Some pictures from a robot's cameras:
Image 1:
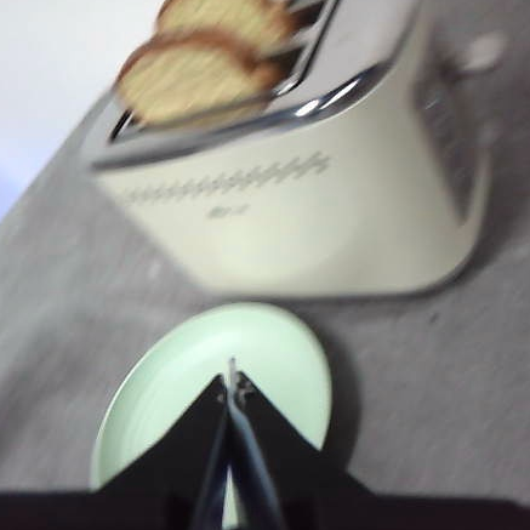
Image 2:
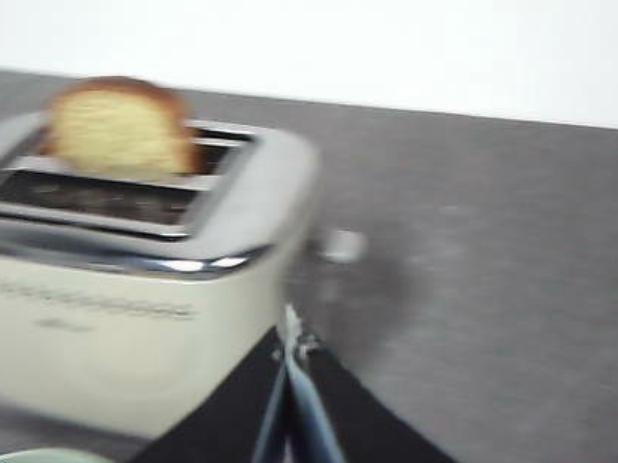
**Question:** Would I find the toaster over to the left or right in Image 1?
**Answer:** right

